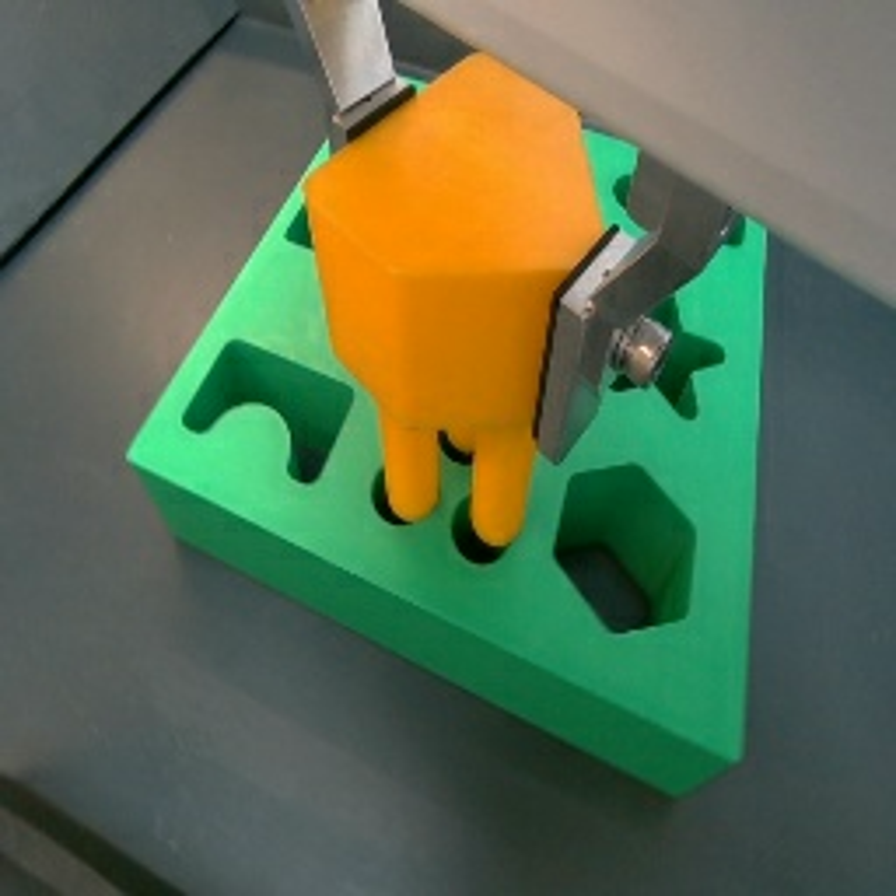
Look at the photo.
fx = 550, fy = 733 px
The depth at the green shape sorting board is 23.5 cm.
